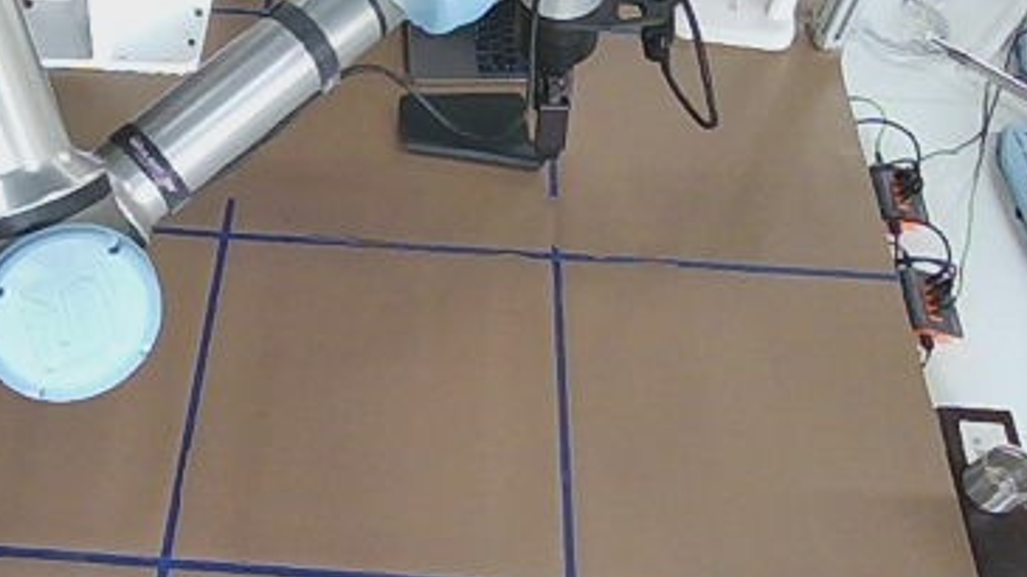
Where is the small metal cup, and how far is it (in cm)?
(1003, 477), 108.2 cm
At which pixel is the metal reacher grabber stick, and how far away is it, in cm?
(918, 26), 161.8 cm
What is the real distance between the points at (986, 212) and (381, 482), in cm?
93.8
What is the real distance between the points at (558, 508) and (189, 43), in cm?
79.4
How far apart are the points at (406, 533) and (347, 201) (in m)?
0.431
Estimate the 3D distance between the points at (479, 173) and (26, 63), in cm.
76.5
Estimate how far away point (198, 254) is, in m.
1.237
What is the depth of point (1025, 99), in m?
1.505
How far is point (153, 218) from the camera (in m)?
0.819
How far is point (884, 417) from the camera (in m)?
1.114
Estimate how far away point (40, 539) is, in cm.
103.4
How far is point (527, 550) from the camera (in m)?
1.031
